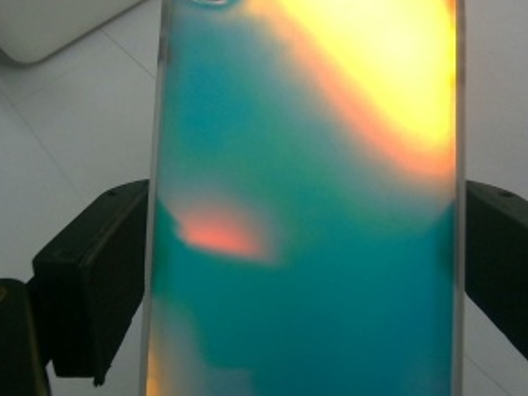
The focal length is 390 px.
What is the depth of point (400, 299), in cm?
8.1
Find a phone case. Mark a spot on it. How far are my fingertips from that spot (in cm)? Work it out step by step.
Where the fingertips would meet: pixel (296, 207), depth ≈ 11.2 cm
Phone case: pixel (306, 203), depth ≈ 8.2 cm
Forward = object depth - fingertip depth = 8.2 - 11.2 = -3.0 cm
Right of the fingertips ≈ 0.0 cm
Down from the fingertips ≈ -0.3 cm
Straight-line distance = √(forward² + right² + down²) = √((-3.0)² + 0.0² + (-0.3)²) = 3.0 cm
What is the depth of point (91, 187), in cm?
25.2
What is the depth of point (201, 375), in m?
0.079
